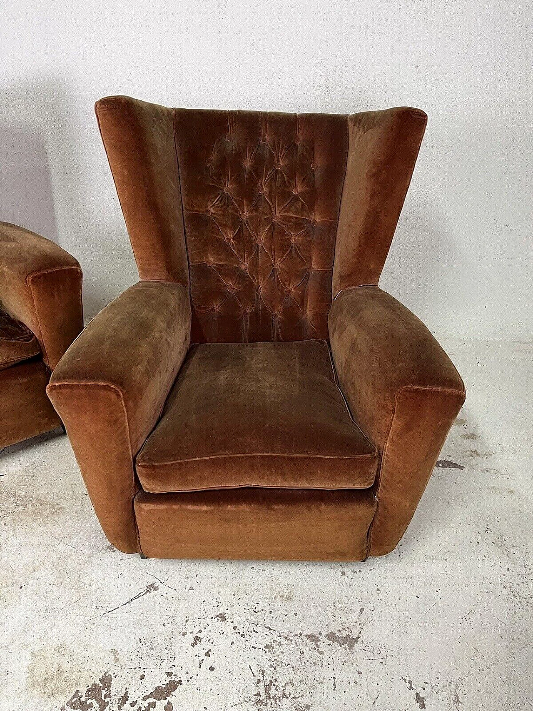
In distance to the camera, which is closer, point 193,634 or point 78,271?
point 193,634

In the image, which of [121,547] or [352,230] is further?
[352,230]

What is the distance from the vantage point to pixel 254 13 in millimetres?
1881

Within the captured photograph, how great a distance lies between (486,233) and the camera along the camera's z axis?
2258 millimetres

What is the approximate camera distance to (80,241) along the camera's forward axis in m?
2.35

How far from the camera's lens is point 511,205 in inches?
86.7

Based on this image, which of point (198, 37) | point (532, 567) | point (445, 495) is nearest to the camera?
point (532, 567)

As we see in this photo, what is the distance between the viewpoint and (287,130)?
4.99ft

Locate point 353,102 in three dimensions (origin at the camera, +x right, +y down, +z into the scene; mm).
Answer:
(350, -1017, 2014)

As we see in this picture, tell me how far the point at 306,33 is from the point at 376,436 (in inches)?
63.9

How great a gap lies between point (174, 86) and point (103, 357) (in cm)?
146

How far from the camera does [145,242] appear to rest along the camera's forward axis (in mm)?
1463

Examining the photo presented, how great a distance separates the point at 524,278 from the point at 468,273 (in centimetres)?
27

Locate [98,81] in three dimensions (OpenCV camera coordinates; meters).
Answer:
(-0.68, -1.11, 2.03)

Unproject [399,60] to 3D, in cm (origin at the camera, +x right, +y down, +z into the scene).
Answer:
(52, -114, 195)

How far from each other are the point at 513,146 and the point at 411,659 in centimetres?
197

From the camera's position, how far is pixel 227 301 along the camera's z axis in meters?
1.62

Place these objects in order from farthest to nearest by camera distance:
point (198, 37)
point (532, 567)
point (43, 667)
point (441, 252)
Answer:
point (441, 252) → point (198, 37) → point (532, 567) → point (43, 667)

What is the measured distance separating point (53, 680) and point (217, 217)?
4.10ft

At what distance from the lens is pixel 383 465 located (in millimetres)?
1088

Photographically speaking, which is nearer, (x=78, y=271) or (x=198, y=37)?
(x=78, y=271)

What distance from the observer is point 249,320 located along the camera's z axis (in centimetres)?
164

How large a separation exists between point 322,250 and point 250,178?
314 mm
